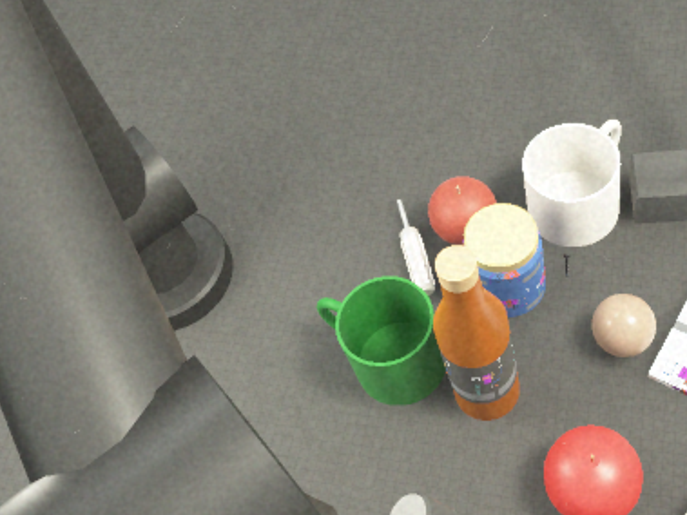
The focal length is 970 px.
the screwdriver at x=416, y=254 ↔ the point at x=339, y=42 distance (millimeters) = 332
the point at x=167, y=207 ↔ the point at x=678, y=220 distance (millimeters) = 487
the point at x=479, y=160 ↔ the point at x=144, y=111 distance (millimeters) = 411
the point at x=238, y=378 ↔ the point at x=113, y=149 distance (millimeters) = 274
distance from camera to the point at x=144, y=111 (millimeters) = 1160
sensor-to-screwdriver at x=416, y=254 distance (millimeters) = 952
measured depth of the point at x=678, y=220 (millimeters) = 923
